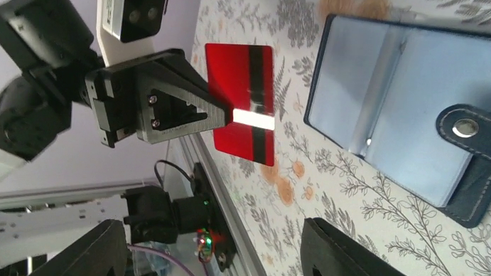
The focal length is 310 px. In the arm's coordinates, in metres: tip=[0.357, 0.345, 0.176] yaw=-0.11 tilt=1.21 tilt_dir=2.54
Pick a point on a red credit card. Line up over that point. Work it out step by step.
Red credit card: at (239, 62)
Spot straight below the gripper: right of the image
Offset right in the image ≈ -0.091 m
Offset up in the image ≈ 0.077 m
Image right, in the arm's axes = (cos(yaw), sin(yaw)) = (cos(-0.11), sin(-0.11)) = (0.994, -0.110)
Image up, in the arm's axes = (-sin(yaw), cos(yaw)) = (0.110, 0.994)
Move = offset right × image right + offset up × image up = -0.091 × (0.994, -0.110) + 0.077 × (0.110, 0.994) = (-0.082, 0.087) m
Goal = tip + move = (0.357, 0.345) + (-0.082, 0.087) = (0.275, 0.432) m
Length of the move = √((-0.082)² + 0.087²) = 0.120 m
Already lined up (within 0.02 m)? 0.120 ≥ 0.02, so no
